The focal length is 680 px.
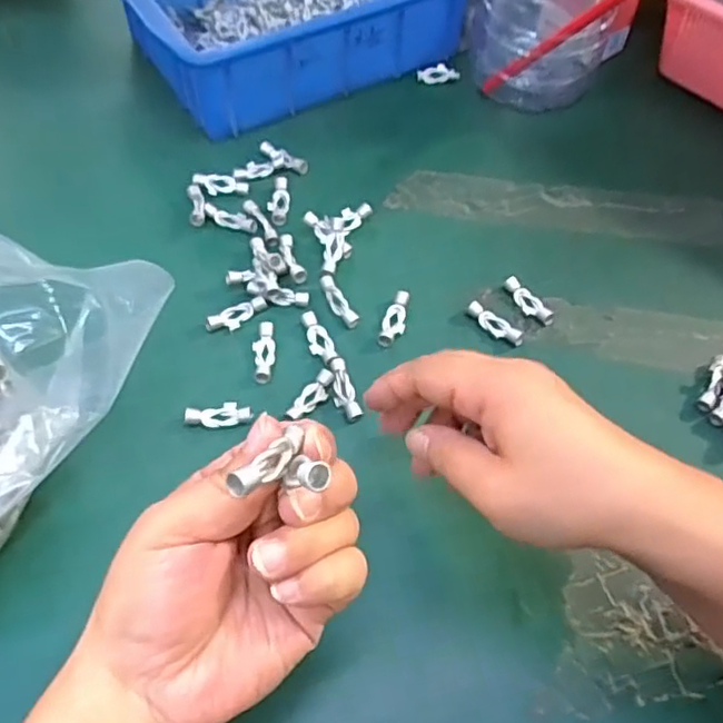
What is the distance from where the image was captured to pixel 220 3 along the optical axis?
1.835 ft

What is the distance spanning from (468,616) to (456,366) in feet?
0.406

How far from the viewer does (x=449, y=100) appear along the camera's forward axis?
0.529 m

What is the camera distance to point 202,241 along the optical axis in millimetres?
438

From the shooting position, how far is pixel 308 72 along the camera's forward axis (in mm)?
489

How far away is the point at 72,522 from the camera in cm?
33.9

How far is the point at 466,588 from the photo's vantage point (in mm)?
326

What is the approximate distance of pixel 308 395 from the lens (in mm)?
378

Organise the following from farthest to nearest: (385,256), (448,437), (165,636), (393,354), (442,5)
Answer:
(442,5) → (385,256) → (393,354) → (448,437) → (165,636)

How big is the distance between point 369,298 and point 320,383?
7.0 centimetres

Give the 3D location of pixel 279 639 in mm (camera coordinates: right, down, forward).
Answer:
(-28, 95, 235)

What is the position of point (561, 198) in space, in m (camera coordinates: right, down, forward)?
(0.137, -0.112, 0.470)

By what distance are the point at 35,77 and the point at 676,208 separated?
49.0 cm

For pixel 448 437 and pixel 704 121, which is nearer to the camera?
pixel 448 437

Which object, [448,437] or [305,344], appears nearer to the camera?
[448,437]

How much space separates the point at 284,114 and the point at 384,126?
7.4 cm

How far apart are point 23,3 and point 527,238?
46.9 centimetres

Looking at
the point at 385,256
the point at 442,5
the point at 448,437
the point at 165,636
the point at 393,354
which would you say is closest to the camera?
the point at 165,636

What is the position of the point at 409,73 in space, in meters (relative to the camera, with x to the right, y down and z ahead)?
(0.038, -0.228, 0.541)

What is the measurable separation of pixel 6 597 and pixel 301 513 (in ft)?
0.608

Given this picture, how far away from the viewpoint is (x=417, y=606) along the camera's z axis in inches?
12.64

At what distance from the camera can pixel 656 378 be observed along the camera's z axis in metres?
0.397

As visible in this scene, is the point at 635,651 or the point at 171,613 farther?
the point at 635,651
